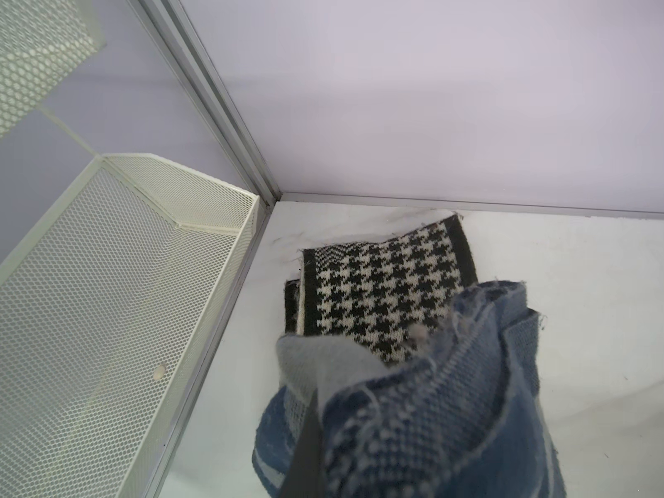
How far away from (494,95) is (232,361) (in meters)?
0.429

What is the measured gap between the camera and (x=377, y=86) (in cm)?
31.4

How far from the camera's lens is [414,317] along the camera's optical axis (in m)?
0.316

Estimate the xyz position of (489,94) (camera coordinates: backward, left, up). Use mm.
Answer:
(-286, -166, 152)

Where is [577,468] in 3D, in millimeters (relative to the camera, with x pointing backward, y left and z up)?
(-239, -215, -179)

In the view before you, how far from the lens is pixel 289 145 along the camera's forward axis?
16.79 inches

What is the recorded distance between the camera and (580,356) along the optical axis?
10.91 inches

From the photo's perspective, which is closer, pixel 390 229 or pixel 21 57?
pixel 21 57

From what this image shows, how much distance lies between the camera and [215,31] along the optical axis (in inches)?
12.47

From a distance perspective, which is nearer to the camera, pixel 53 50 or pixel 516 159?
pixel 53 50

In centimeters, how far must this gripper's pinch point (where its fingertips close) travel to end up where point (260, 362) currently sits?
29.9

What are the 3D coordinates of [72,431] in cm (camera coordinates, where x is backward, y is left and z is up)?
(-23.2, 20.8, -13.7)

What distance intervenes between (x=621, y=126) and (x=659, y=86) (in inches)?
1.54

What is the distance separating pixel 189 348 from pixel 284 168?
1.101ft

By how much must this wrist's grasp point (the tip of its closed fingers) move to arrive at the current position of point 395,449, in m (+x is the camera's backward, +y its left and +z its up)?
(0.036, -0.011, 0.009)

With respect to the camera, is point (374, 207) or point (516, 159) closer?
point (516, 159)

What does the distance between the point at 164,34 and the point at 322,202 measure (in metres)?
0.281

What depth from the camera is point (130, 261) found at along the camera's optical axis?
0.268 metres

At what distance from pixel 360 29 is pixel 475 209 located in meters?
0.265

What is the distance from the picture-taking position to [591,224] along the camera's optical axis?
33.8 cm

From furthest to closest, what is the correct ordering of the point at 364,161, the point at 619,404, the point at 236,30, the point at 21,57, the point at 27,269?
the point at 364,161 > the point at 236,30 > the point at 619,404 > the point at 27,269 > the point at 21,57

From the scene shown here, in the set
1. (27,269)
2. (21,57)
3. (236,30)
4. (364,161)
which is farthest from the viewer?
(364,161)

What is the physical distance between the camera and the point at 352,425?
6.2cm

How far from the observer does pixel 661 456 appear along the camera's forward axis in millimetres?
229

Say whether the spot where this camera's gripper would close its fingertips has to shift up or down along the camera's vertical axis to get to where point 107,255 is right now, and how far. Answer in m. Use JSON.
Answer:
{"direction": "up", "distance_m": 0.044}

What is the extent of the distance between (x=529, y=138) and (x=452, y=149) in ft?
0.268

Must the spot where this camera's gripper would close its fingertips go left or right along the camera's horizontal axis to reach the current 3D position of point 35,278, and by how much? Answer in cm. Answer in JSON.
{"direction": "left", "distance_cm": 22.1}
